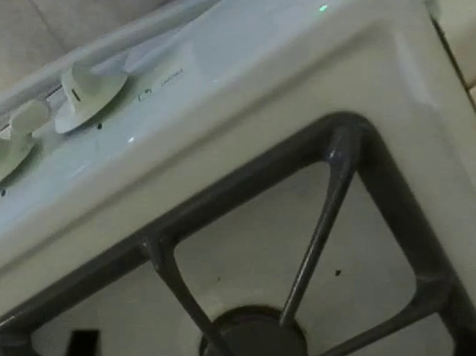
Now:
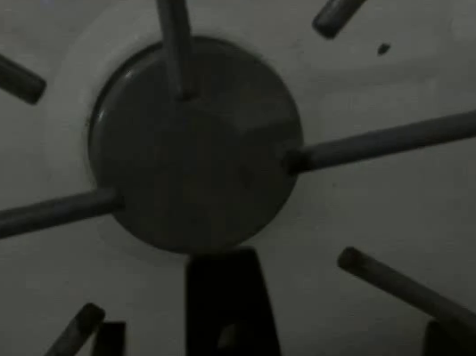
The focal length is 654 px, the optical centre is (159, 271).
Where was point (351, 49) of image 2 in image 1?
[314, 286]
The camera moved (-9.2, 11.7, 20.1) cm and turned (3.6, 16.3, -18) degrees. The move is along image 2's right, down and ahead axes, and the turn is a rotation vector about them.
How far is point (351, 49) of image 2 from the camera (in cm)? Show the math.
Match in image 1: (314, 286)
Lens distortion: small
With the camera's turn undone = (314, 286) rotated by (-3.6, -16.3, 18) degrees = (110, 344)
Disparity in y = 344 - 49 = 295 px
Pixels from centre = 344 - 271 = 73 px
Depth = (focal length · move down - pixels from centre · move ahead) / disparity = (654 · 11.7 - 73 · 20.1) / 295 = (7651.8 - 1467.3) / 295 = 6184.5 / 295 = 21.0 cm
